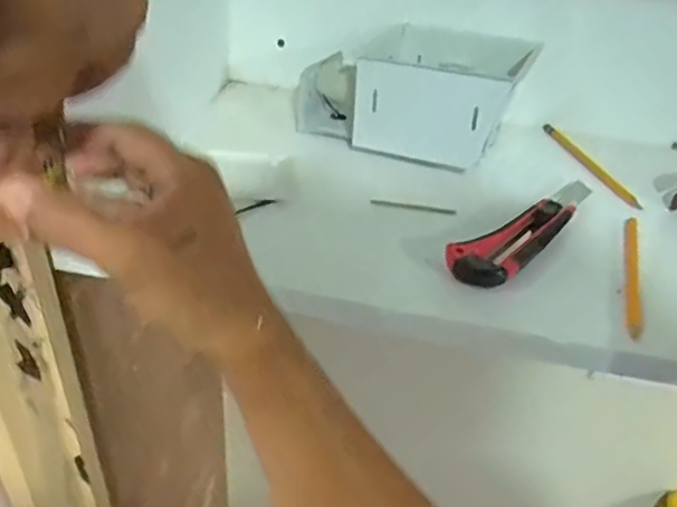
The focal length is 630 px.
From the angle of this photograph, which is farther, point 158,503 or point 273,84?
point 158,503

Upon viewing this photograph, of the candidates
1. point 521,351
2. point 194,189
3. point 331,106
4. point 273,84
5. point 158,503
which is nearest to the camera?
point 194,189

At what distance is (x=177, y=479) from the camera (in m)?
0.85

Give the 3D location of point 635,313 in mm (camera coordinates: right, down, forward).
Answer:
(194, 39, 414)

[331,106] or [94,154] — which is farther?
[331,106]

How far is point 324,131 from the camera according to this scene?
61.0 centimetres

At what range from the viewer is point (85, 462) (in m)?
0.53

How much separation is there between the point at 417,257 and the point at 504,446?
2.898 feet

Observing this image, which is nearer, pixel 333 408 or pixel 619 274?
pixel 333 408

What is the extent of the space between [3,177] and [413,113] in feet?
1.13

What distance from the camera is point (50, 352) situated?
447 millimetres

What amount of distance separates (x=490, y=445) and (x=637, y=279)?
2.902 ft

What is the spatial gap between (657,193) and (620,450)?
0.64 m

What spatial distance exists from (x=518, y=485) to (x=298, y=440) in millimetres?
1050

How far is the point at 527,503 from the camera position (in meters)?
1.25

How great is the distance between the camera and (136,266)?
294 millimetres

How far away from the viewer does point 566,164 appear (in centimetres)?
61.0

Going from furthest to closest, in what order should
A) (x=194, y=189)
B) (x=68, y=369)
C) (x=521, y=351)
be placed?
1. (x=68, y=369)
2. (x=521, y=351)
3. (x=194, y=189)

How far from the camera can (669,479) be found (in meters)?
1.01

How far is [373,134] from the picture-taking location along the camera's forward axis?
0.56 metres

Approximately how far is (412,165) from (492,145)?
3.26 inches

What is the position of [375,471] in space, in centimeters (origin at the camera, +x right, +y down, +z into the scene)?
(2.0, 11.6, 33.8)

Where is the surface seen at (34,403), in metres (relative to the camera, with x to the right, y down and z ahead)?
(-0.210, 0.104, 0.437)
